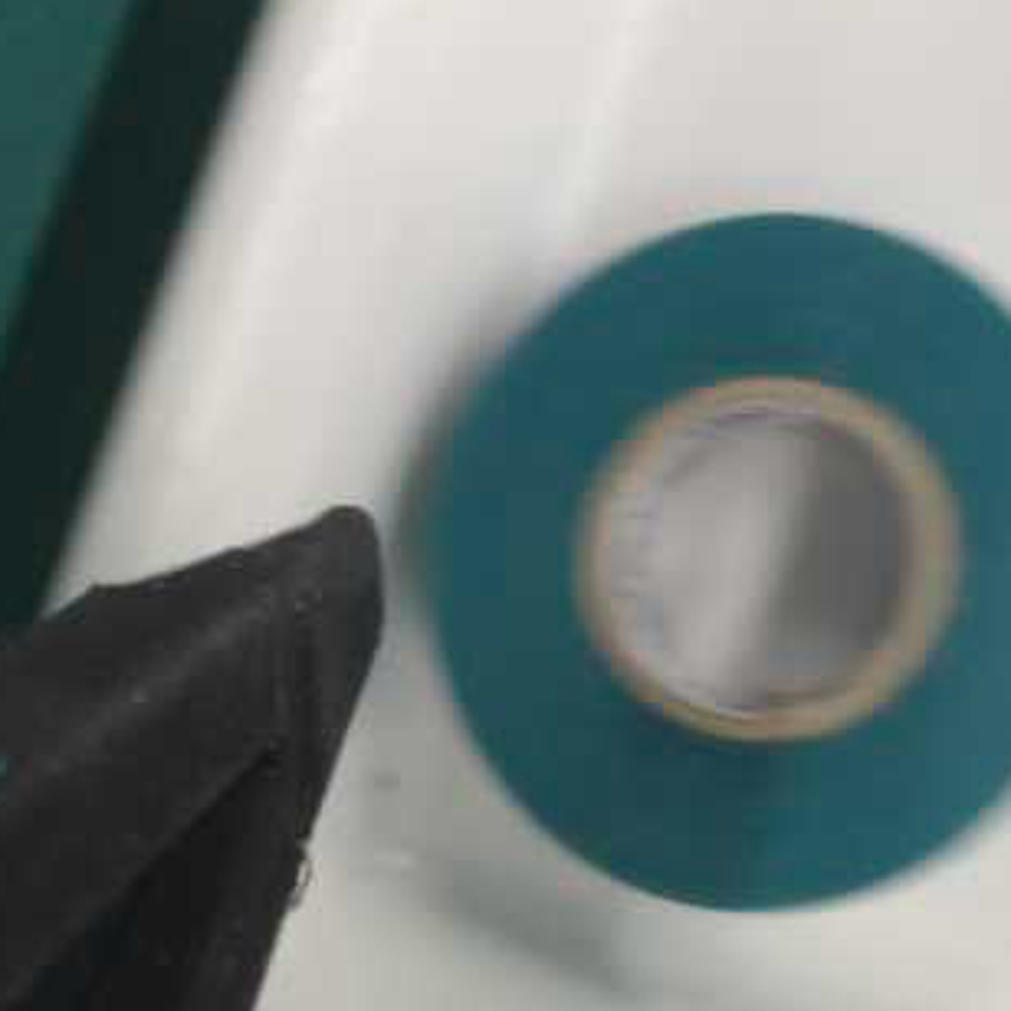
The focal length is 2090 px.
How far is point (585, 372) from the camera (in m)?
0.21
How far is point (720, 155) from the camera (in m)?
0.23
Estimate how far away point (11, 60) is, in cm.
24.7
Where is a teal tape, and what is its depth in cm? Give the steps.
Location: (720, 822)
Opposite edges: (620, 265), (918, 861)
Span in the image = sqrt((918 - 620)^2 + (861 - 265)^2) = 666 px
Real span: about 6.7 cm
Distance = focal length * real span / span in the image = 2090 * 6.7 / 666 = 21.0 cm
